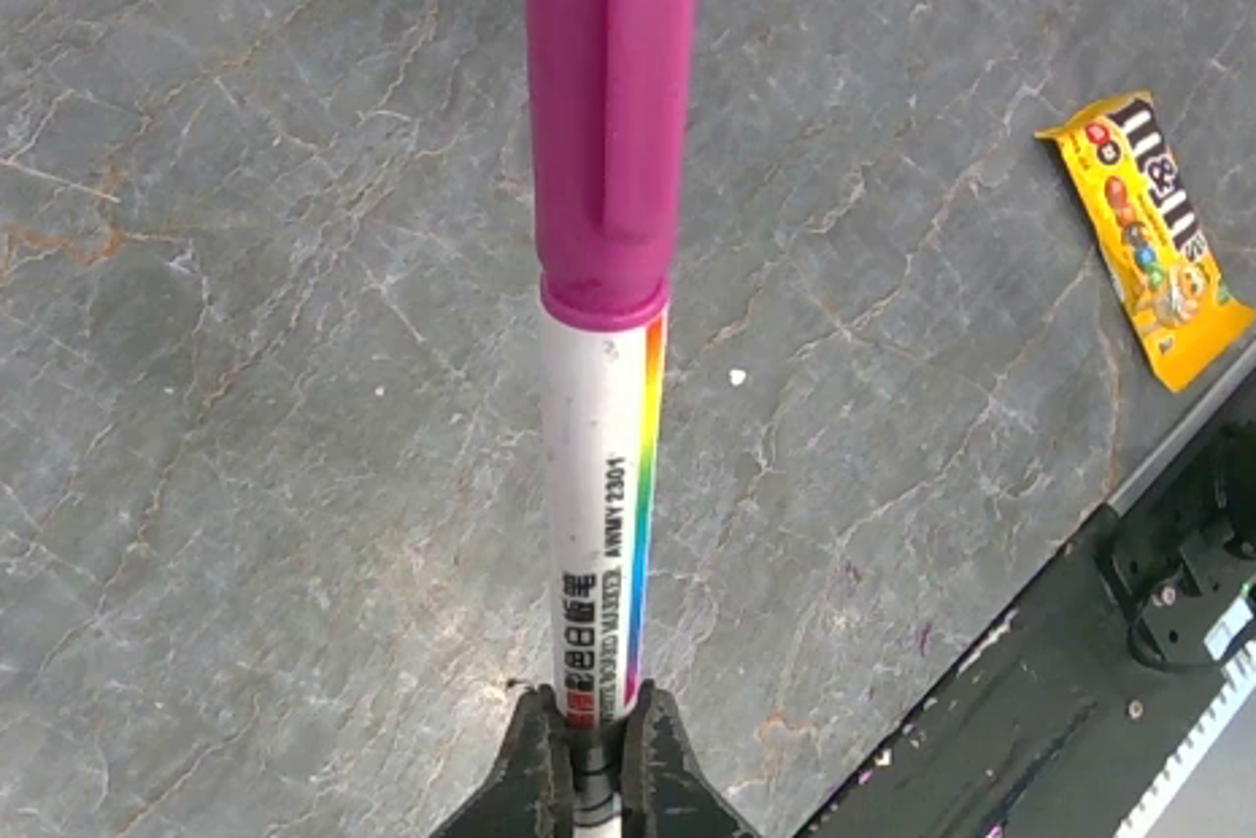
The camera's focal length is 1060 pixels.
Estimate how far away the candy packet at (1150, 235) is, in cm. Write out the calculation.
Real size ~ 13.4 cm
Endpoints: (1088, 106), (1212, 361)
Size in pixels = sqrt((1212 - 1088)**2 + (361 - 106)**2) = 284 px
Depth = focal length * real size / size in pixels = 1060 * 13.4 / 284 = 50.0 cm
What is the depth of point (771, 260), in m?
0.410
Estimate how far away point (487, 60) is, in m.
0.362
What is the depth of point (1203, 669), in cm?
49.8
